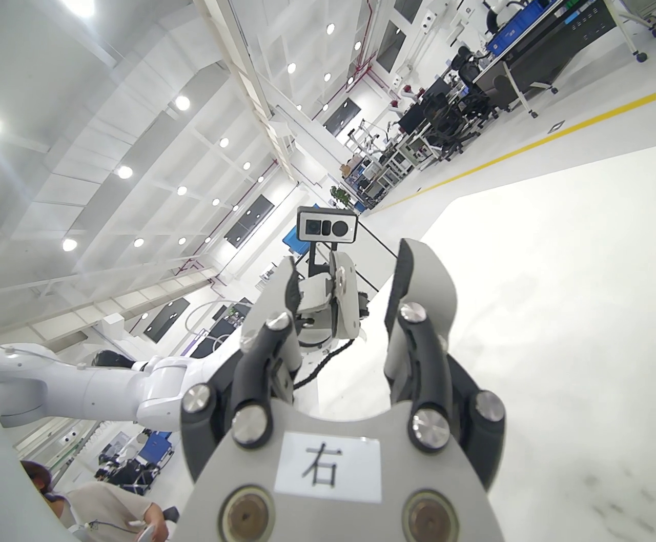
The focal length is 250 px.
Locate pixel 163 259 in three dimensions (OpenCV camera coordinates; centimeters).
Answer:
(-392.1, -4.2, 530.4)

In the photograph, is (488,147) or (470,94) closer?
(488,147)

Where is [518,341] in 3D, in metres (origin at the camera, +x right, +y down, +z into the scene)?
(0.183, 0.081, 0.248)

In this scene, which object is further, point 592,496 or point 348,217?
point 348,217

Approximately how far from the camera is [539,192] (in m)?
0.37

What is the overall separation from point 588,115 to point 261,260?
5898mm

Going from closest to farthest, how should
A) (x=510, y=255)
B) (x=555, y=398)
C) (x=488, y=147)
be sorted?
1. (x=555, y=398)
2. (x=510, y=255)
3. (x=488, y=147)

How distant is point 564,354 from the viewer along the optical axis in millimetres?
204

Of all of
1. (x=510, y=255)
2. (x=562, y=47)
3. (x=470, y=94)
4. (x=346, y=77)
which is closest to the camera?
(x=510, y=255)

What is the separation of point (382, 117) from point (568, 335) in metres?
6.57

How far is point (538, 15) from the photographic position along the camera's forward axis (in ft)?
6.16

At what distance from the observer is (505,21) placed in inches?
104.31

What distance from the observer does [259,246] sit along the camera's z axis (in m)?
6.10

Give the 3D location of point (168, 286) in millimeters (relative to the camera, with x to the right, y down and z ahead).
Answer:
(-3949, 590, 5516)

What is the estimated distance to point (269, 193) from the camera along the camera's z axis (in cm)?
614.7

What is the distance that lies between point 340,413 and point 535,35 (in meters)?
3.57

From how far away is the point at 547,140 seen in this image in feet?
6.58

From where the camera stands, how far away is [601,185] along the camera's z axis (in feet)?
0.93

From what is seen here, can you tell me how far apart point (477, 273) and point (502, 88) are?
163.29 inches

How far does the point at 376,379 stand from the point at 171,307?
6616 mm

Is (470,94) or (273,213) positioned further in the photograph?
(273,213)

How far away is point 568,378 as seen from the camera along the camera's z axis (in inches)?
7.47

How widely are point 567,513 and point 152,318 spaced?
22.795 ft
